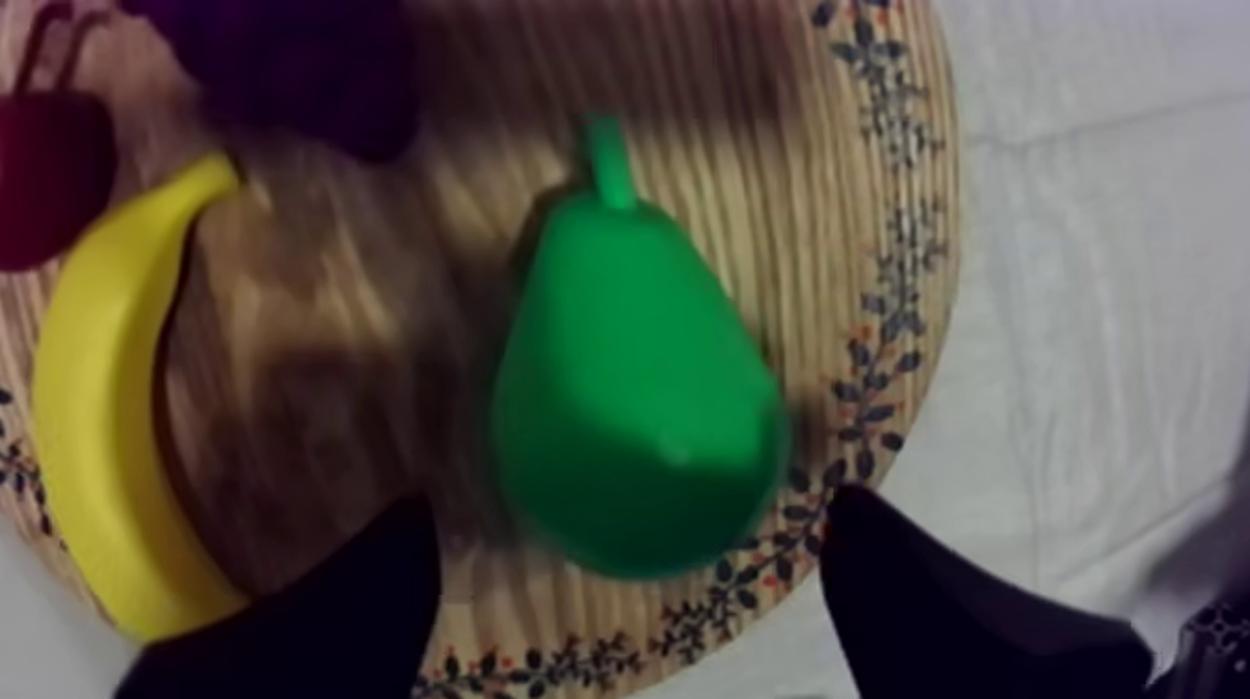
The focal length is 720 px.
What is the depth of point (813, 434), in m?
0.20
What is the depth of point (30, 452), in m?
0.17
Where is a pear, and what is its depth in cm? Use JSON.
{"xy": [640, 422], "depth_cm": 13.3}
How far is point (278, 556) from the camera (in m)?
0.20
